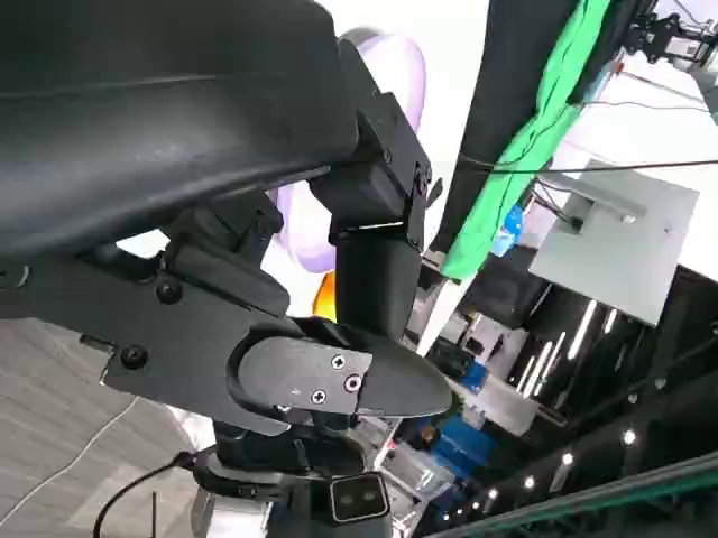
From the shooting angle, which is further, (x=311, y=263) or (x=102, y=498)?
(x=102, y=498)

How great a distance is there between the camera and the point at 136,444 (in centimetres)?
136.8

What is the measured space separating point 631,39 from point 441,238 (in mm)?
531

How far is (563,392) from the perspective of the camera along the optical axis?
3.862 meters

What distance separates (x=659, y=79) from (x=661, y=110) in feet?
0.442

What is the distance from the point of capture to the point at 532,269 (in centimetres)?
115.9

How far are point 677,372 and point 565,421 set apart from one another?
3.718 feet

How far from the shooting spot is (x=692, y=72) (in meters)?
0.814

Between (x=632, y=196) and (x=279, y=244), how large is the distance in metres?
1.235

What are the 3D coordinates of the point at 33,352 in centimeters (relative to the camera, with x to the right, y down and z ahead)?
(-68.2, 16.9, 89.7)

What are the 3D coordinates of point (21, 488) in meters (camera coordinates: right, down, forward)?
(-0.819, 0.523, 1.044)

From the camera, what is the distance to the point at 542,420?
151.49 inches

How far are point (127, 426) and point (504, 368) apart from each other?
10.768 feet

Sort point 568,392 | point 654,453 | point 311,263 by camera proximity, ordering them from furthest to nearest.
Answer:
1. point 568,392
2. point 654,453
3. point 311,263

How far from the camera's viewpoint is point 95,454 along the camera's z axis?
1220 millimetres

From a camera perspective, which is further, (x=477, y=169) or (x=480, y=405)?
(x=480, y=405)

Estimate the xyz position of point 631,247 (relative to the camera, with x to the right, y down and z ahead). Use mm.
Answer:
(709, -63, 1168)

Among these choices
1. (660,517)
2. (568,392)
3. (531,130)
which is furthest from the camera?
(568,392)

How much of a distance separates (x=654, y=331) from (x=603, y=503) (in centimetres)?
144.4

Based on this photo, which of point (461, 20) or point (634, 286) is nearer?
point (461, 20)

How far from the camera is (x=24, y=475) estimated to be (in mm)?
1035

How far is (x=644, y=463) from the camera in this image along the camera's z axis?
2.934m

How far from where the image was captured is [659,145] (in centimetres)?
165.8
